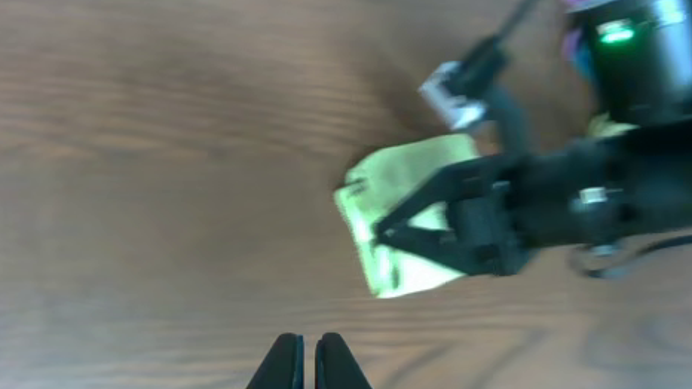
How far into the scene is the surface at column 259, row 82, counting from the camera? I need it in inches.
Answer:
17.8
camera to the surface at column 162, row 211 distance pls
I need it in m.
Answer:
0.379
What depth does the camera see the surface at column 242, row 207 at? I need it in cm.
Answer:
40.8
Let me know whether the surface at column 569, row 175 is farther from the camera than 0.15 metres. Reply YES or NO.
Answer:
YES.
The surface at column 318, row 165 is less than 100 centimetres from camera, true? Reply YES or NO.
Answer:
YES.
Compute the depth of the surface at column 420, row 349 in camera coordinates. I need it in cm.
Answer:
43.6
